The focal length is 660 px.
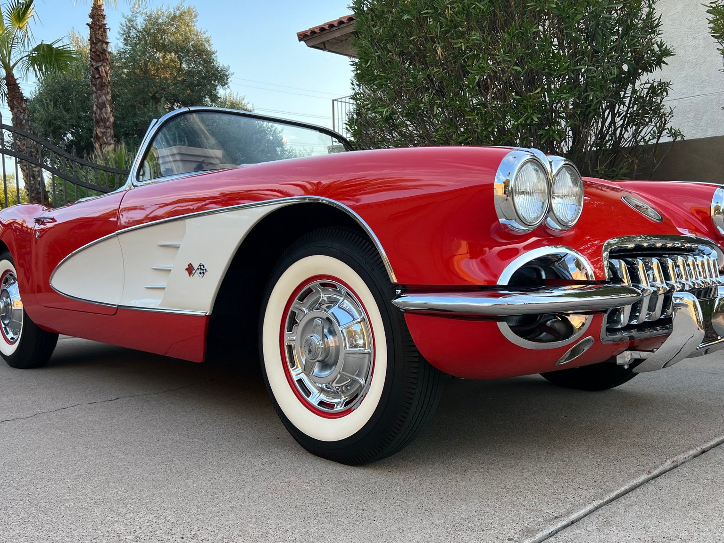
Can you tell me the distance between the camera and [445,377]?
2110 mm

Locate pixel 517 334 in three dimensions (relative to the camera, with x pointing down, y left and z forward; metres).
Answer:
(0.18, -0.44, 1.85)

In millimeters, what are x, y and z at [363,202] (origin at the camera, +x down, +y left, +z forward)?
(-216, -5, 2054)

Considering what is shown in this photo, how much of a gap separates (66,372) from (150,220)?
5.33 feet

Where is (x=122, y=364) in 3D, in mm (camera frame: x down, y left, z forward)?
(586, 1512, 4183)

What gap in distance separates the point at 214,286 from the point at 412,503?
3.59 feet

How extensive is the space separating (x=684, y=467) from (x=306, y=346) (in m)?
1.32

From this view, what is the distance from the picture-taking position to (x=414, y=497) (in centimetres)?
194

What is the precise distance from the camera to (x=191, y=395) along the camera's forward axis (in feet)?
10.8

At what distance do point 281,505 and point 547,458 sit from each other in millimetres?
942

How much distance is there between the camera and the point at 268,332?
2.42 m

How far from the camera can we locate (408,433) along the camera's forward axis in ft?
6.69

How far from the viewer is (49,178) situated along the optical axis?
386 inches

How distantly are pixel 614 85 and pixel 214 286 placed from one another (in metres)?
4.50

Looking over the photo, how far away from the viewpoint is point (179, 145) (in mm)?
3180

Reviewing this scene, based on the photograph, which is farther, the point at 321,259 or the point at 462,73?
the point at 462,73

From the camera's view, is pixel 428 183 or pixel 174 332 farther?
pixel 174 332

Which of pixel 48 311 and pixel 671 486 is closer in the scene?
pixel 671 486

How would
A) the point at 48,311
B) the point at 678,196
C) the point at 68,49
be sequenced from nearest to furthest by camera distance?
1. the point at 678,196
2. the point at 48,311
3. the point at 68,49

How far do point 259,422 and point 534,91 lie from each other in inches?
152

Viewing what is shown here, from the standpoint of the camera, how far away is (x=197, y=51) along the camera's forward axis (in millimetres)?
22869

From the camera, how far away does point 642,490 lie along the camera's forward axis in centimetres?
197

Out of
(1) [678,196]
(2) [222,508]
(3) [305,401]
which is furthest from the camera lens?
(1) [678,196]
